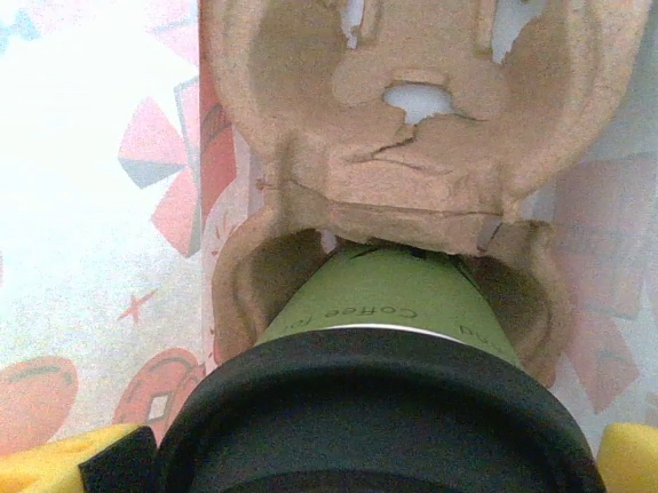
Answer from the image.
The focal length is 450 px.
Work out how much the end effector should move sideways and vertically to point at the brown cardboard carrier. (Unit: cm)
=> 1.8 cm to the right and 4.2 cm up
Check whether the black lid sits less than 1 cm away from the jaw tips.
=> No
